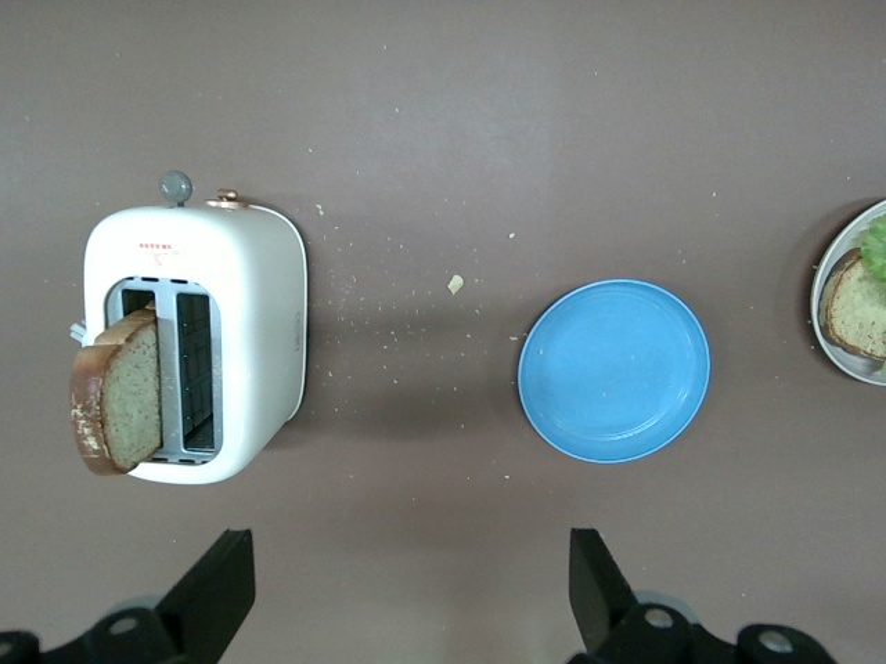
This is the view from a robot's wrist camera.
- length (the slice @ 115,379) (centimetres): 10.5
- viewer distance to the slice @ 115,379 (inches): 14.2
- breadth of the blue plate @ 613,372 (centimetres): 19.9
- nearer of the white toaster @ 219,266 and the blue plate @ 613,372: white toaster
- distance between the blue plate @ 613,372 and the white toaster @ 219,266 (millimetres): 398
